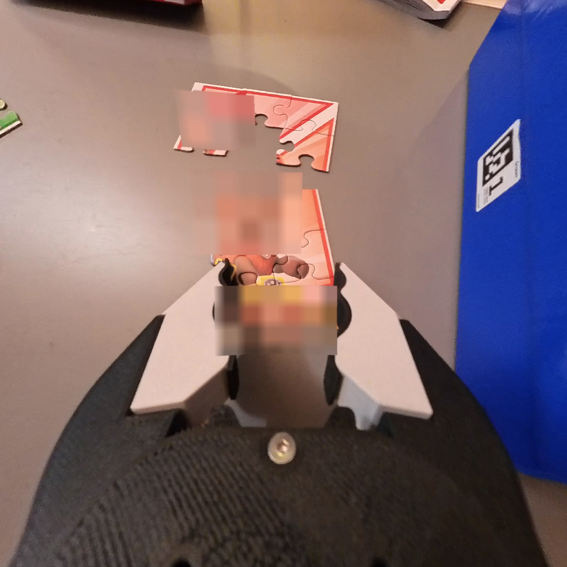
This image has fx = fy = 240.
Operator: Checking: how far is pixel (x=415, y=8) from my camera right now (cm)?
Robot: 22 cm
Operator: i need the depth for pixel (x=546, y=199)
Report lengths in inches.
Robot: 4 in
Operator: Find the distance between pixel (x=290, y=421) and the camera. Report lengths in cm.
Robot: 13 cm
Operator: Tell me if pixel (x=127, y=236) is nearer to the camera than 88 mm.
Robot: no
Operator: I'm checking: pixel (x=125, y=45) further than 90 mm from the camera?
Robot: yes
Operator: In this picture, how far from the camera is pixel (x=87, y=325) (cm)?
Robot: 14 cm
